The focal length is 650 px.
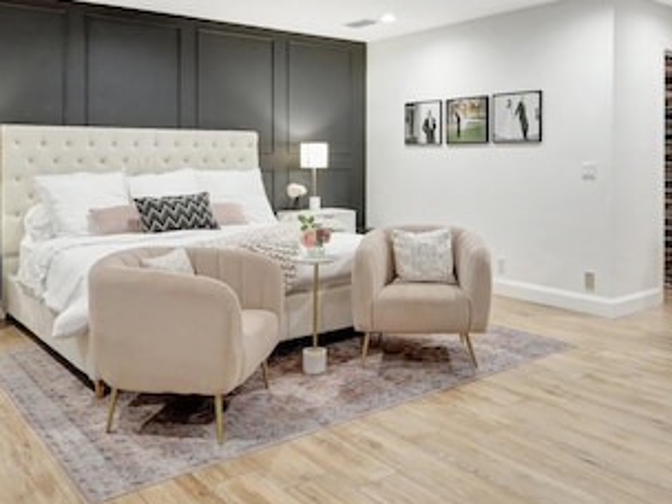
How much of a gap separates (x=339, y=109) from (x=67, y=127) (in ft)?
9.41

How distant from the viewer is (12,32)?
5.39 m

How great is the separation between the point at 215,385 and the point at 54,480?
705 millimetres

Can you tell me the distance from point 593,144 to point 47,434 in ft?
13.9

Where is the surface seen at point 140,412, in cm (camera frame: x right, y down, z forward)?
(-97, 79, 357)

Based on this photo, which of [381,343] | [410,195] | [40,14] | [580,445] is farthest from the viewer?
[410,195]

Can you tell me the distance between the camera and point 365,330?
163 inches

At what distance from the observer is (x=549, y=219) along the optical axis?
5508 millimetres

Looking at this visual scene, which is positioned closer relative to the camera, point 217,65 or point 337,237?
point 337,237

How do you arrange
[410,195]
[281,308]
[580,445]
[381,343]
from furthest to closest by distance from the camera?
[410,195] → [381,343] → [281,308] → [580,445]

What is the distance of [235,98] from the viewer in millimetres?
6547

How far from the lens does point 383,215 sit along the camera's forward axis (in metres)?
7.37

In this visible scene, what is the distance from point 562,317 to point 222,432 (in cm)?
314

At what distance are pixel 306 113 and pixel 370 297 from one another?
138 inches

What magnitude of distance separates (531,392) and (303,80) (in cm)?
450

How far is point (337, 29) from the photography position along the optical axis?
6.65m

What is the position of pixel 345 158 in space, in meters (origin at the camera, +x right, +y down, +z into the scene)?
(0.14, -1.10, 7.38)

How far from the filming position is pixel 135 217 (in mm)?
5099

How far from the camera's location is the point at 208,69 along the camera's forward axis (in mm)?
6344

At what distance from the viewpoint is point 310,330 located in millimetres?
4483

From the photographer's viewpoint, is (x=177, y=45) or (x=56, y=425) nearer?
(x=56, y=425)

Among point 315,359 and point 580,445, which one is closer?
point 580,445

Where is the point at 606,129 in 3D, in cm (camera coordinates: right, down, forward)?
(219, -99, 492)
